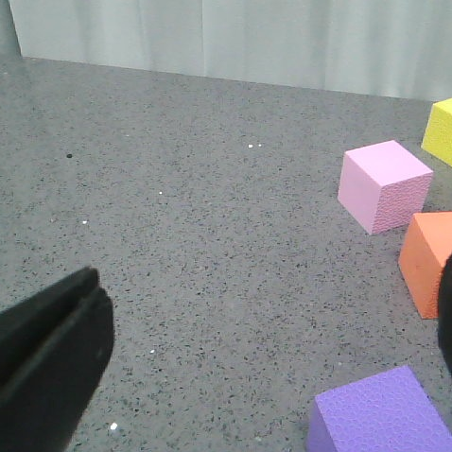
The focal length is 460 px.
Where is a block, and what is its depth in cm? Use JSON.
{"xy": [385, 182], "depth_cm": 41.5}
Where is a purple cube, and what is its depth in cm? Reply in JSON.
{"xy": [383, 412], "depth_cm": 24.8}
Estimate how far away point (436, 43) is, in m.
0.65
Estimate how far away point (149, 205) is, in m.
0.47
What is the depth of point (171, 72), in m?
0.72
